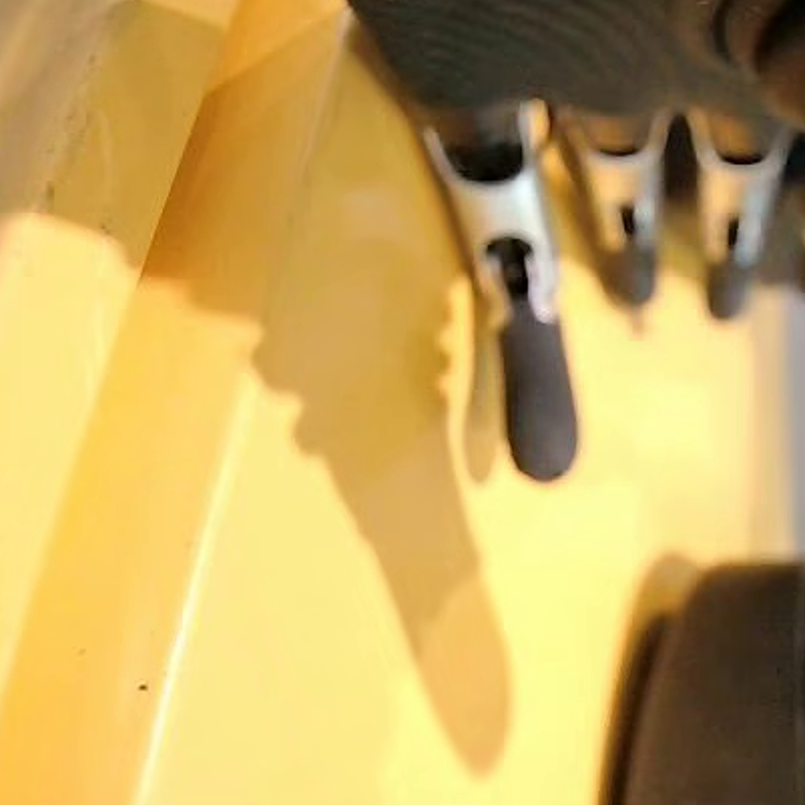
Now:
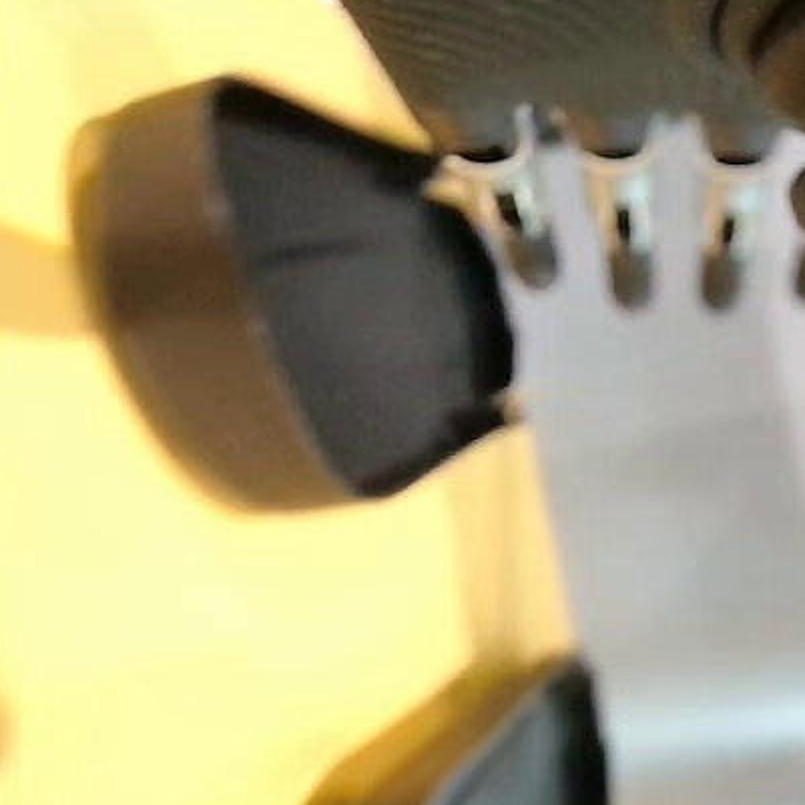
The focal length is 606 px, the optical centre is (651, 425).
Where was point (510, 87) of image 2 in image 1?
on the gripper
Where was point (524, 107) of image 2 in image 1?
on the gripper
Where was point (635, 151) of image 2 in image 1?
on the gripper
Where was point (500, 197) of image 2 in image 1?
on the gripper
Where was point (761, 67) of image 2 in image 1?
on the gripper
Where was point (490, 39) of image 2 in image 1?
on the gripper
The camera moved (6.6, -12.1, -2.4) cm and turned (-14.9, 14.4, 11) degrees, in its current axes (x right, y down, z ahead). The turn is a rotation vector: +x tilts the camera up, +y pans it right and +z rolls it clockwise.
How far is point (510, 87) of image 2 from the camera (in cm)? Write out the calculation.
Match in image 1: it moves with the camera, so can't triangulate
Depth ≈ 8.7 cm
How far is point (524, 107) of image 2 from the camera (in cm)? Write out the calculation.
Match in image 1: it moves with the camera, so can't triangulate
Depth ≈ 9.2 cm
